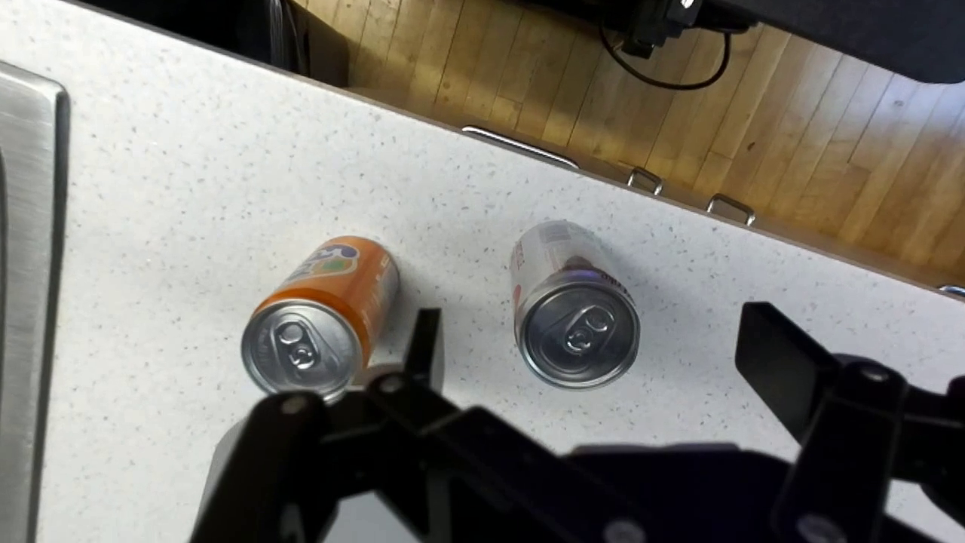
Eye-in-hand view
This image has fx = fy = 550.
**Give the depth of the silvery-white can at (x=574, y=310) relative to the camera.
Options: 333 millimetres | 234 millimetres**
234 millimetres

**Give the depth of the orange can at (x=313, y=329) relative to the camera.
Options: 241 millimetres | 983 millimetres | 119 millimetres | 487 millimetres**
241 millimetres

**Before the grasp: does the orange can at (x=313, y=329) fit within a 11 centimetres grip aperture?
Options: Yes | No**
Yes

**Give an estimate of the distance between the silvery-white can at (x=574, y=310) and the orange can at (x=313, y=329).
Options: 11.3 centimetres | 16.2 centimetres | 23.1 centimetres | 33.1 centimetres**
11.3 centimetres

